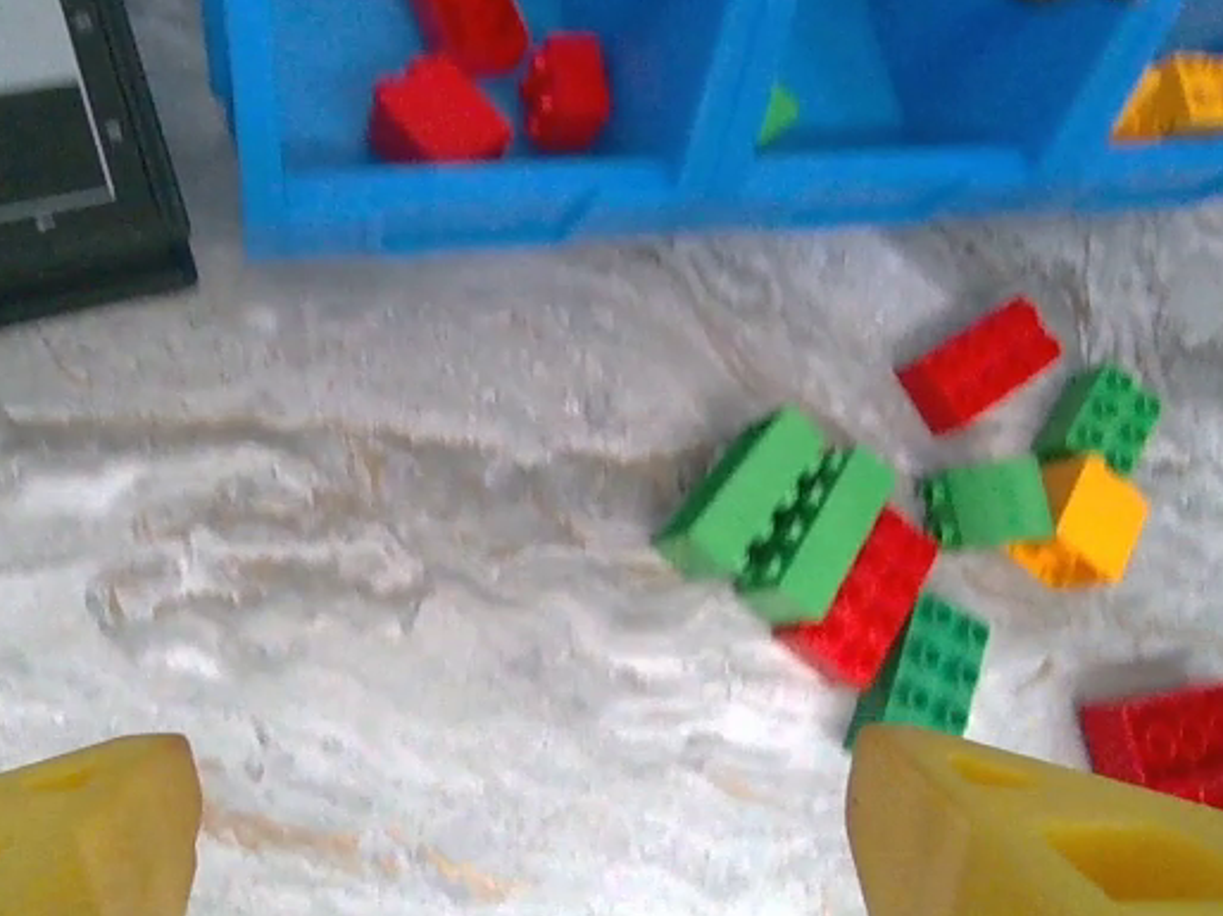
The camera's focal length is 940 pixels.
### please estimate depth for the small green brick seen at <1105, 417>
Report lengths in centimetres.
About 38 centimetres.

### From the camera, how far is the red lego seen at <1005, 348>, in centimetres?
About 38 centimetres.

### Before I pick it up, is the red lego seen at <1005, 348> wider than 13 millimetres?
Yes.

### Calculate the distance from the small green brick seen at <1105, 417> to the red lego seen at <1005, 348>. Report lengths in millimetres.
About 51 millimetres.

